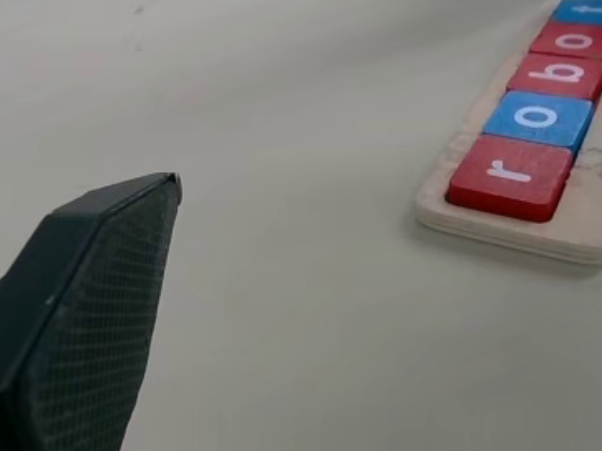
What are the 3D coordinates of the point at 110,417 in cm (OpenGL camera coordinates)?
(-2.0, -2.0, -7.2)

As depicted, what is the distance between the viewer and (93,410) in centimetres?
6.9

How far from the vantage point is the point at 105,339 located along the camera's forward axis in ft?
0.233

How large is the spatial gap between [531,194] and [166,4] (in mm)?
280

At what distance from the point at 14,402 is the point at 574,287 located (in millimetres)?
132

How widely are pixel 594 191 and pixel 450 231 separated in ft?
0.132

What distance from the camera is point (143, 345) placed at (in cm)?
8.3

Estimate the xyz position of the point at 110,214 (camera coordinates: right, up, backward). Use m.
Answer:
(-0.021, 0.001, -0.074)

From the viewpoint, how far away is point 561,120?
0.191 metres

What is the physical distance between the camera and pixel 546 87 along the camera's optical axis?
20.9cm

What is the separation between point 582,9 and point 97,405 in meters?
0.250

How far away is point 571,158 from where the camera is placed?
0.583 feet

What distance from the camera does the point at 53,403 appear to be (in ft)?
0.203

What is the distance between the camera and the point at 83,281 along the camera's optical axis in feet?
0.218

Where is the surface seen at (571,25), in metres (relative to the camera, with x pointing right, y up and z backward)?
(0.105, 0.078, -0.241)

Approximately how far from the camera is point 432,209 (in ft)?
0.578
